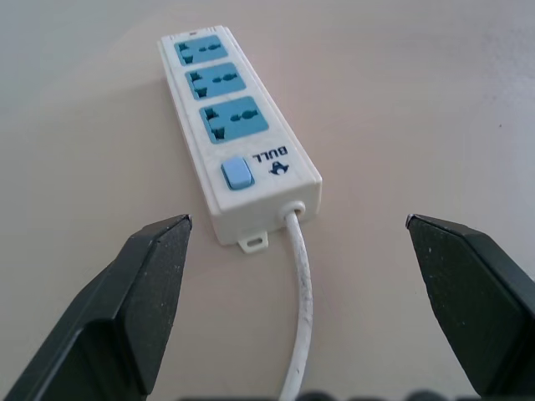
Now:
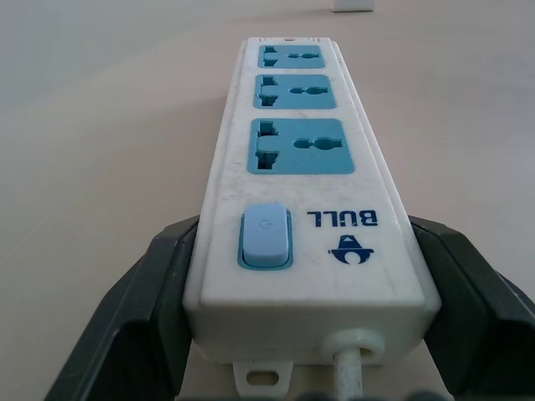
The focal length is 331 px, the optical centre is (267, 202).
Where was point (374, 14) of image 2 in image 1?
out of view
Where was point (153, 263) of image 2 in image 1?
on the gripper
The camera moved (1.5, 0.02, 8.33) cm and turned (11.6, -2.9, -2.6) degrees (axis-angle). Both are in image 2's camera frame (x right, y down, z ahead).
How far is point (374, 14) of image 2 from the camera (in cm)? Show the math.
In image 1: out of view, so can't triangulate
Depth: about 34.2 cm
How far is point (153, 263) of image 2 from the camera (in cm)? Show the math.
In image 1: it moves with the camera, so can't triangulate
Depth: about 6.9 cm
